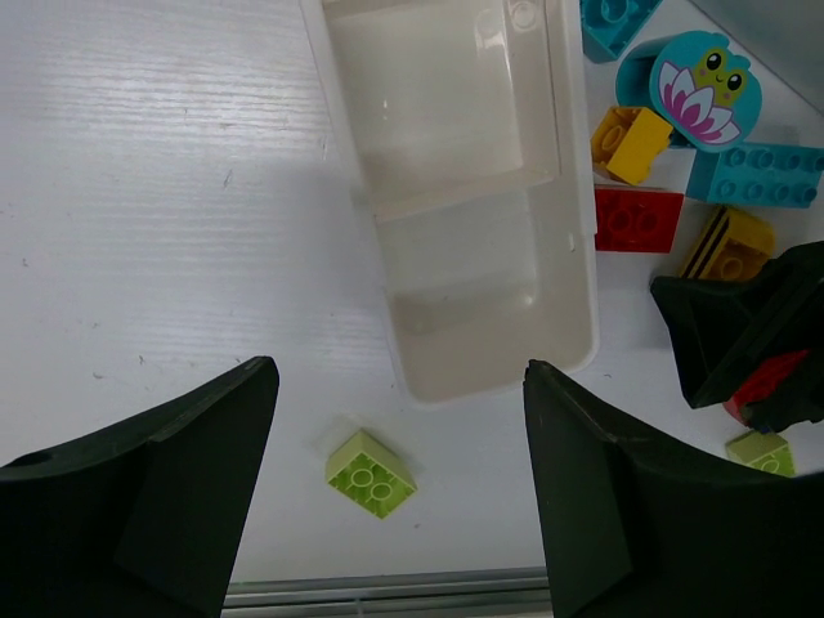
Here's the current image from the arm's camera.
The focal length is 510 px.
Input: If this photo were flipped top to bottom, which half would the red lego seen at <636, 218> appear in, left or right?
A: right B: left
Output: A
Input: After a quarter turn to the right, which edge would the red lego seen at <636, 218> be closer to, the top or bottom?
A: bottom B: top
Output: A
